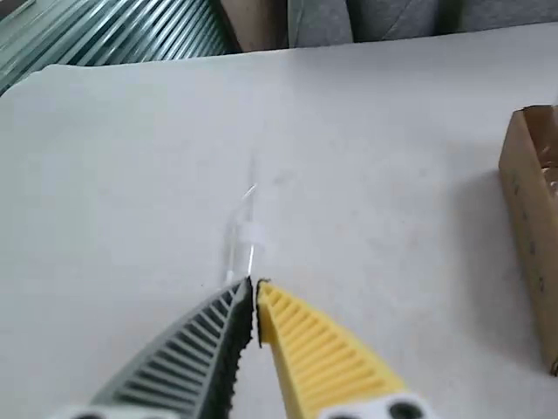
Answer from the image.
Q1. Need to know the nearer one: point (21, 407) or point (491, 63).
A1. Comparing point (21, 407) and point (491, 63), the smaller distance from the camera belongs to point (21, 407).

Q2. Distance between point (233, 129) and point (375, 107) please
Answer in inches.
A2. The 3D distance between point (233, 129) and point (375, 107) comes to 6 inches.

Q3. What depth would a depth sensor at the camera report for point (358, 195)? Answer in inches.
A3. The distance from the camera to point (358, 195) comes out to 13 inches.

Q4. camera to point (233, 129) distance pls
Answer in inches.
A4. Point (233, 129) is at a depth of 16 inches.

